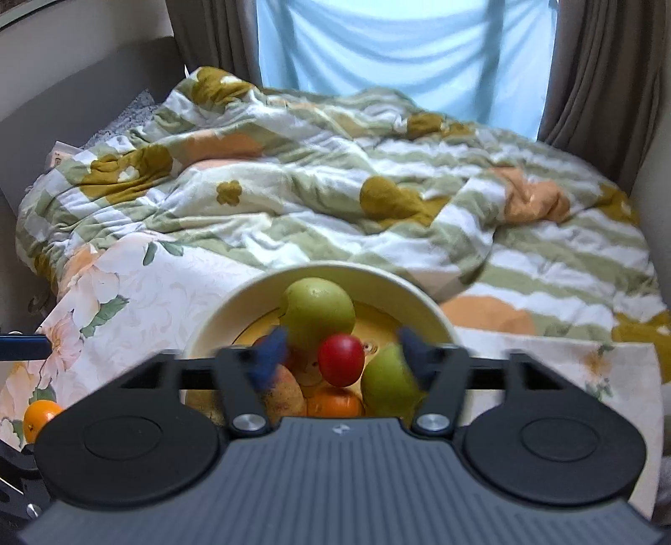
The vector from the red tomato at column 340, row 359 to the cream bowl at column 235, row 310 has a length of 0.110 metres.
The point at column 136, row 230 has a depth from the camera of 0.636 metres.
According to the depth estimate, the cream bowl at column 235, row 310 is 0.234 metres from the camera.
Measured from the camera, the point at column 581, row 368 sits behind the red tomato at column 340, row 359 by 0.041 metres.
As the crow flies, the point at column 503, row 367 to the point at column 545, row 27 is 1.369 metres.
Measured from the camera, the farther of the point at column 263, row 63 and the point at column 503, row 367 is the point at column 263, row 63.
